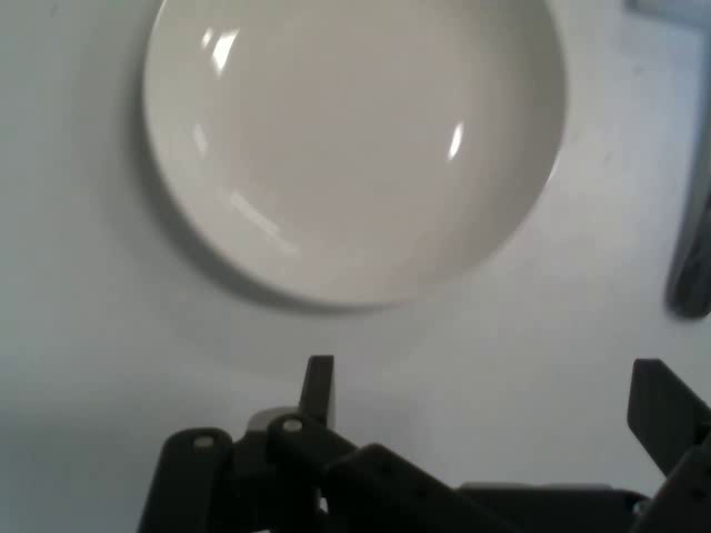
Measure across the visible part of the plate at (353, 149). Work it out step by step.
Physical span: about 17.2 cm
Opposite edges: (153, 152), (557, 152)
Apparent span = 557 - 153 = 404 px
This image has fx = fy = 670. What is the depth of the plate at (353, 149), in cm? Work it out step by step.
Distance = focal length * physical span / apparent span = 670 * 17.2 / 404 = 28.5 cm
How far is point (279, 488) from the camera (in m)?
0.126
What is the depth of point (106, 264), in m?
0.300
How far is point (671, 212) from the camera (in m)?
0.328
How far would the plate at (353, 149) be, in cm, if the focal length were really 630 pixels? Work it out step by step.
Distance = focal length * physical span / apparent span = 630 * 17.2 / 404 = 26.8 cm
